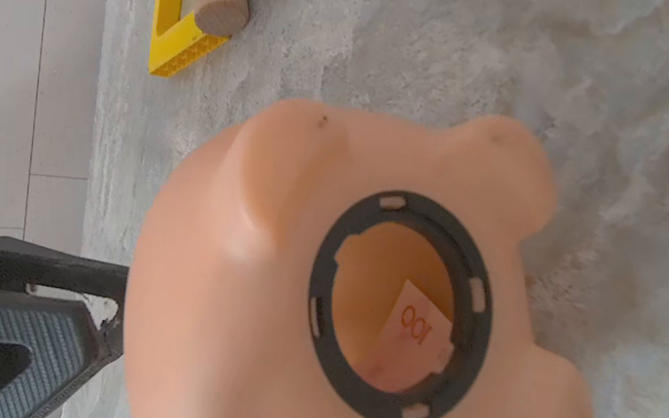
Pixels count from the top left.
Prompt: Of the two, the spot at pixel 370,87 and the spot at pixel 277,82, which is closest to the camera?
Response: Out of the spot at pixel 370,87 and the spot at pixel 277,82, closest to the camera is the spot at pixel 370,87.

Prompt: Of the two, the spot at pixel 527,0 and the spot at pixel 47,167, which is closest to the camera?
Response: Out of the spot at pixel 527,0 and the spot at pixel 47,167, closest to the camera is the spot at pixel 527,0.

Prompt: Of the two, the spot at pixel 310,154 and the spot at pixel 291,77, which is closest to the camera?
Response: Out of the spot at pixel 310,154 and the spot at pixel 291,77, closest to the camera is the spot at pixel 310,154.

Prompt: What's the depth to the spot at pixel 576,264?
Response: The photo places the spot at pixel 576,264 at a depth of 6.1 inches.

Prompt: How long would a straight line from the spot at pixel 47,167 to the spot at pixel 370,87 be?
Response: The distance of the spot at pixel 47,167 from the spot at pixel 370,87 is about 21.1 inches.

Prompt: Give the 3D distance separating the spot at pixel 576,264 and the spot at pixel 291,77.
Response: The distance separating the spot at pixel 576,264 and the spot at pixel 291,77 is roughly 6.4 inches.

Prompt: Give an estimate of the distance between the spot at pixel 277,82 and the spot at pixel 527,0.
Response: From the spot at pixel 277,82 to the spot at pixel 527,0 it is 5.6 inches.

